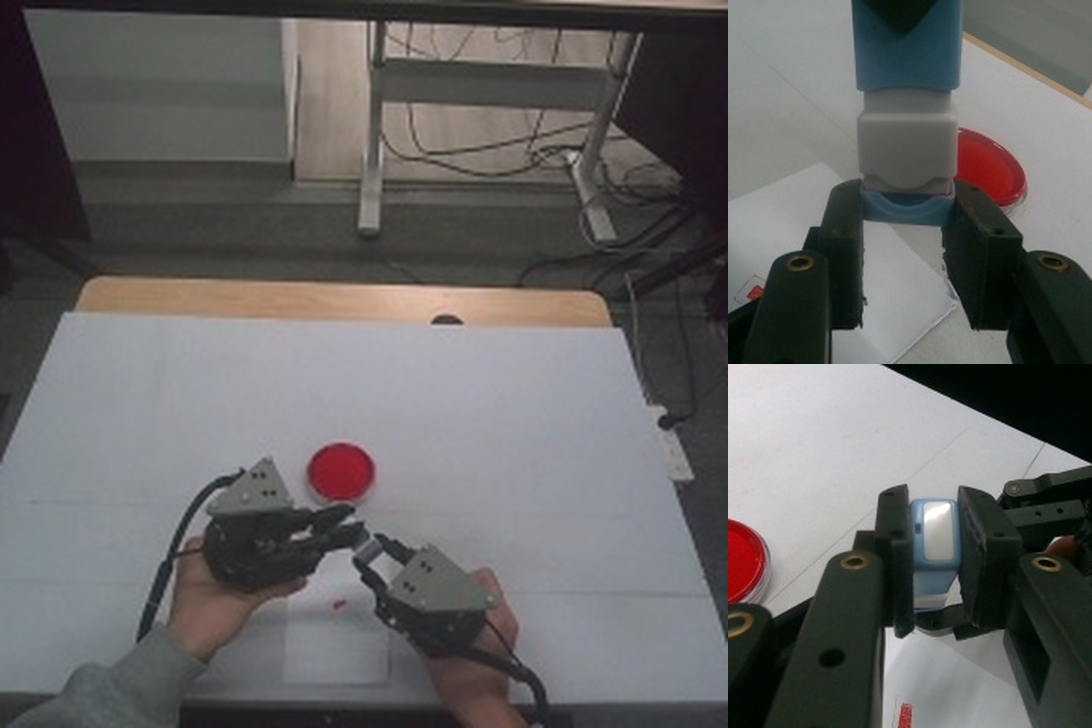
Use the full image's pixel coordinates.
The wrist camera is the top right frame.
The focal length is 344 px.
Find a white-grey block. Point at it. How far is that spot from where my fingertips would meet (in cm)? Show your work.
Where the fingertips would meet: at (901, 208), depth ≈ 11.2 cm
White-grey block: at (907, 142), depth ≈ 8.0 cm
Forward = object depth - fingertip depth = 8.0 - 11.2 = -3.2 cm
Right of the fingertips ≈ -0.1 cm
Down from the fingertips ≈ -1.7 cm
Total distance = √(forward² + right² + down²) = √((-3.2)² + (-0.1)² + (-1.7)²) = 3.6 cm
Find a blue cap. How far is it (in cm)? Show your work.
Location: (907, 207)
Edges: (863, 203), (952, 206)
Apparent span = √((952 - 863)² + (206 - 203)²) = 89 px
Physical span ≈ 2.3 cm
Distance = focal length × physical span / apparent span = 344 × 2.3 / 89 = 8.9 cm
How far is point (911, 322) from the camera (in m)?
0.145
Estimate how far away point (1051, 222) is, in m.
0.220
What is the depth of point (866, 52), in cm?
7.2
